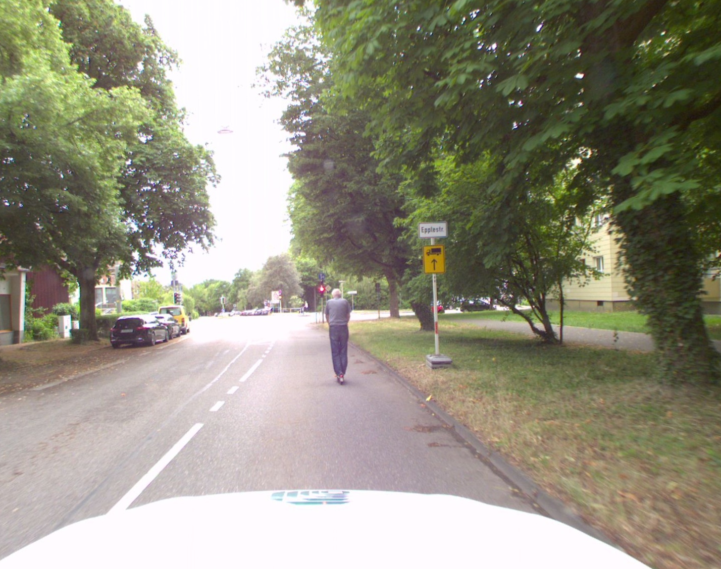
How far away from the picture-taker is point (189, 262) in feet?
77.9

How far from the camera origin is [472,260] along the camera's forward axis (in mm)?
13241

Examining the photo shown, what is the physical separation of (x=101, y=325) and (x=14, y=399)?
55.1 feet

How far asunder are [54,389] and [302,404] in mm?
5491

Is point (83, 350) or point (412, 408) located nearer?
point (412, 408)

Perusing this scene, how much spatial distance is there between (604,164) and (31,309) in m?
29.9

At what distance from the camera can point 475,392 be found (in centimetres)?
722

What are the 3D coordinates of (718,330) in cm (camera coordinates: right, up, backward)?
(1066, -140, -1615)

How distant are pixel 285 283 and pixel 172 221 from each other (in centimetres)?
5883

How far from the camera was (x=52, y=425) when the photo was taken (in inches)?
242

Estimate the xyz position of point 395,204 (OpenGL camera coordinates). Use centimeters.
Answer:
(115, 286, -1821)

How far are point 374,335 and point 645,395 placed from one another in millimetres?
14319

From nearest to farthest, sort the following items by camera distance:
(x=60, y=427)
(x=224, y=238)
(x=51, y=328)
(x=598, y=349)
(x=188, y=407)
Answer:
(x=60, y=427) < (x=188, y=407) < (x=598, y=349) < (x=224, y=238) < (x=51, y=328)

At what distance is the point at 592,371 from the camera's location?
8770 millimetres

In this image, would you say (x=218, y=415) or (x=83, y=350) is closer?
(x=218, y=415)

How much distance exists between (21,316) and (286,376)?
21.2 m

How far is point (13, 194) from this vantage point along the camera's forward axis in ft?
33.9

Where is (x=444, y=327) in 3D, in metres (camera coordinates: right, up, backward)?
(3.78, -2.01, -23.48)

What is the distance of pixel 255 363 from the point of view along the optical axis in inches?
519

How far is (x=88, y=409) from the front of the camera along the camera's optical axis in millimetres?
7060

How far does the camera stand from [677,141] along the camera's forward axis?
4912 mm

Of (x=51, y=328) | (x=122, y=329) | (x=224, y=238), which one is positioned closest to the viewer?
(x=122, y=329)

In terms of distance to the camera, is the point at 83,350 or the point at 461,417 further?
the point at 83,350
